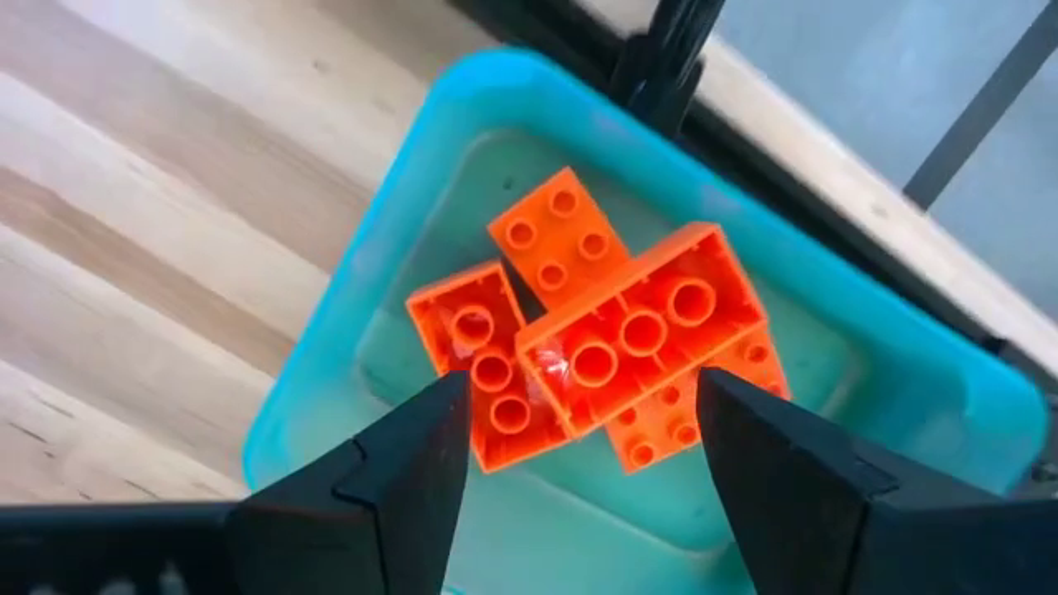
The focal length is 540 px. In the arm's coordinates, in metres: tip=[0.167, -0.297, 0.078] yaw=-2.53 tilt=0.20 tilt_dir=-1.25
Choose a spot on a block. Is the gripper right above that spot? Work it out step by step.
Block: pixel (633, 333)
Where the gripper would land: (568, 337)
Gap right in the picture ≈ 0.019 m
Gap up in the picture ≈ 0.001 m
Picture right, in the arm's axes = (cos(yaw), sin(yaw)) = (cos(-2.53), sin(-2.53)) = (-0.819, -0.574)
Picture up, in the arm's axes = (-sin(yaw), cos(yaw)) = (0.574, -0.819)
Move = gap right × picture right + gap up × picture up = 0.019 × (-0.819, -0.574) + 0.001 × (0.574, -0.819) = (-0.015, -0.012) m
Goal = tip + move = (0.167, -0.297) + (-0.015, -0.012) = (0.152, -0.309) m
Length of the move = √((-0.015)² + (-0.012)²) = 0.019 m
Lined up (within 0.02 m)? 0.019 < 0.02, so yes
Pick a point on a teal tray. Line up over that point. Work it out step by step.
Teal tray: pixel (574, 528)
Where the gripper would land: (568, 337)
Gap right in the picture ≈ 0.010 m
Gap up in the picture ≈ -0.091 m
Picture right, in the arm's axes = (cos(yaw), sin(yaw)) = (cos(-2.53), sin(-2.53)) = (-0.819, -0.574)
Picture up, in the arm's axes = (-sin(yaw), cos(yaw)) = (0.574, -0.819)
Move = gap right × picture right + gap up × picture up = 0.010 × (-0.819, -0.574) + (-0.091) × (0.574, -0.819) = (-0.060, 0.069) m
Goal = tip + move = (0.167, -0.297) + (-0.060, 0.069) = (0.107, -0.228) m
Length of the move = √((-0.060)² + 0.069²) = 0.091 m
Already lined up (within 0.02 m)? 0.091 ≥ 0.02, so no
